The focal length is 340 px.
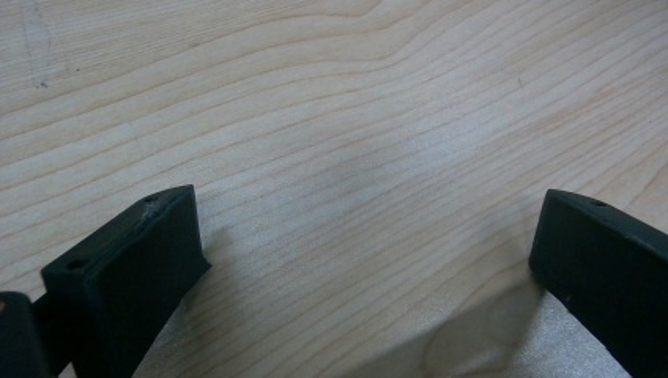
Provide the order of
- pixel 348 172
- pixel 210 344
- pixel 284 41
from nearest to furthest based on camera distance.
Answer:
pixel 210 344 → pixel 348 172 → pixel 284 41

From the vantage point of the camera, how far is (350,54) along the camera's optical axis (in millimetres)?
129

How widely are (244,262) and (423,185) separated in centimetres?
5.8

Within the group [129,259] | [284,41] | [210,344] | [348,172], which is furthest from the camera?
[284,41]

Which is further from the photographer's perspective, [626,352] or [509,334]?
[509,334]

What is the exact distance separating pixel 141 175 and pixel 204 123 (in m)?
0.026

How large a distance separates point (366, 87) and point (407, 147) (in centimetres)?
2.8

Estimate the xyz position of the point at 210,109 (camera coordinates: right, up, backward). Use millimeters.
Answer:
(-43, 28, -118)

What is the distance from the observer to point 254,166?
0.109 m

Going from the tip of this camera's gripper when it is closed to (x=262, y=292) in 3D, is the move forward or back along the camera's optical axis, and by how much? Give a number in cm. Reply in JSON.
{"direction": "back", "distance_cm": 2.0}

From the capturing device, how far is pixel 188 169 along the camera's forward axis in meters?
0.108

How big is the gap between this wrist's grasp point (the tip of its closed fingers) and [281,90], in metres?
0.052

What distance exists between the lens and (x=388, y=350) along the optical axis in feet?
0.286

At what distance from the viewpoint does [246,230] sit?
10.0 centimetres

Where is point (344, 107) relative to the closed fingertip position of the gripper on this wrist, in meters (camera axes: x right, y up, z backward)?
(-0.006, 0.036, -0.005)

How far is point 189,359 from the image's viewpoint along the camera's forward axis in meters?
0.086

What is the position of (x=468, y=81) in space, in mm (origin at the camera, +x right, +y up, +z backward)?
(49, 39, -124)

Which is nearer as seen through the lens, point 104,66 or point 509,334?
point 509,334

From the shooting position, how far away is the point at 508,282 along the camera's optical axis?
94 millimetres

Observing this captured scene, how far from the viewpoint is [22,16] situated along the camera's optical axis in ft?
0.449

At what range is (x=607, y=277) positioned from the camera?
0.065 meters

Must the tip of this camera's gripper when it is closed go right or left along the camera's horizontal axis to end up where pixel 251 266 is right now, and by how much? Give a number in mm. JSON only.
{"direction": "left", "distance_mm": 33}

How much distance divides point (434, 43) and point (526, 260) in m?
0.086

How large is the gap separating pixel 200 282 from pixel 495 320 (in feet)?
0.262

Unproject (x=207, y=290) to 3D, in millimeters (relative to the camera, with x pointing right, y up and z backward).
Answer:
(-35, -28, -93)

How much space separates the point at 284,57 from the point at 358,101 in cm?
3.4

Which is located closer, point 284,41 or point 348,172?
point 348,172
